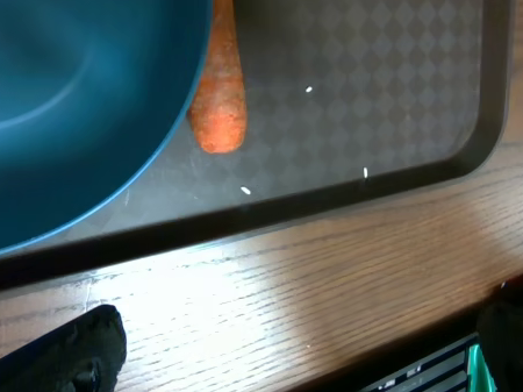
Q1. Before grasping the dark blue bowl @ <65, 57>, should you move the gripper right? Reply YES or NO.
A1. NO.

Q2. What's the horizontal offset of the carrot @ <217, 108> from the tool tip in this view (millimeters)? A rough figure will do.
A2. left by 38

Q3. From the hand camera, give the carrot @ <217, 108>'s vertical offset from the gripper centerline. [millimeters] A rough figure will do.
A3. up by 29

Q4. What is the depth gap between the gripper fingertips and the dark blue bowl @ <65, 57>, along the approach direction only (millimeters)? A rough figure will do. Number only.
A4. 110

Q5. By how much should the gripper move forward to bring its tips level with the carrot @ <217, 108> (millimeters)? A rough figure will do. Number only.
A5. 104

